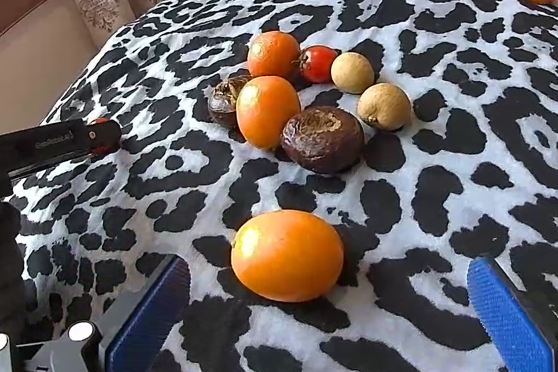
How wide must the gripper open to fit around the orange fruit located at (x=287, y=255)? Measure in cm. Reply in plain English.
I'd put it at 4.3cm.
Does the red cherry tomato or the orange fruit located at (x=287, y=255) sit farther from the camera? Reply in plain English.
The red cherry tomato, I'd say.
